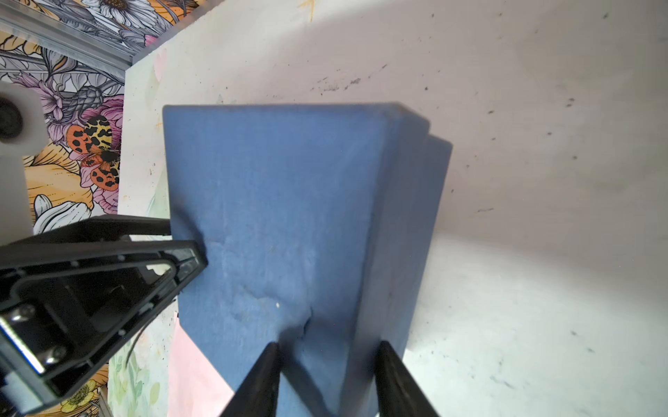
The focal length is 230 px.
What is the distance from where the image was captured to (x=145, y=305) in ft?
0.380

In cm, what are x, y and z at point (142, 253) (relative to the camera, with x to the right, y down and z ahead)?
(-8.9, 1.4, 11.2)

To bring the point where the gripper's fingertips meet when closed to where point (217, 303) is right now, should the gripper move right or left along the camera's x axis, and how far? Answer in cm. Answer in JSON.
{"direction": "left", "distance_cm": 5.4}

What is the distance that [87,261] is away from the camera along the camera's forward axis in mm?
104

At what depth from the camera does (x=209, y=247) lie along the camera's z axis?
115 millimetres

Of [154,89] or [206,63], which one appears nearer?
[206,63]

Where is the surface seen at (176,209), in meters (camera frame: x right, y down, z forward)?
(-0.085, -0.006, 0.131)

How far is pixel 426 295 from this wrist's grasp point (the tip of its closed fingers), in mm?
81

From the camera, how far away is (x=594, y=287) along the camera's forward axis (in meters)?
0.105

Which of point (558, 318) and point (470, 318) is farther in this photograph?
point (470, 318)

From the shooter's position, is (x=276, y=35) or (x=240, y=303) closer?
(x=240, y=303)

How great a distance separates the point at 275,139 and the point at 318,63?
156 millimetres

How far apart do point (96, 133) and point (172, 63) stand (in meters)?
0.320

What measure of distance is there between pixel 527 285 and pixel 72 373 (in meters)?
0.217

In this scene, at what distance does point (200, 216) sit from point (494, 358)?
0.169m

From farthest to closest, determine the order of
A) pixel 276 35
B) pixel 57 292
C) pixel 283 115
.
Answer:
pixel 276 35, pixel 57 292, pixel 283 115

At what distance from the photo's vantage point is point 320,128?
6.6cm

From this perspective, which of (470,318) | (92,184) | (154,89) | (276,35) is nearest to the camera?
(470,318)

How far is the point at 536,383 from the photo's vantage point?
0.116 metres

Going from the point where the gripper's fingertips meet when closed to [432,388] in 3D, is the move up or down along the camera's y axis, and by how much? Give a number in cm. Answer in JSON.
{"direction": "down", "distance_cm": 4.6}

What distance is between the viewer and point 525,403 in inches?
4.65

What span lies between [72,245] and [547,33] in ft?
0.791

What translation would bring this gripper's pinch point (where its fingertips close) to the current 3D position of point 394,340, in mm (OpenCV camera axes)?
(30, -2, 7)

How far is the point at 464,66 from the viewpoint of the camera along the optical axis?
0.136 metres

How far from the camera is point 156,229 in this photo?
0.158m

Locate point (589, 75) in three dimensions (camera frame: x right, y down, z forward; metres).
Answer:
(0.120, -0.063, 0.107)

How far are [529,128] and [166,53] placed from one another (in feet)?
1.610
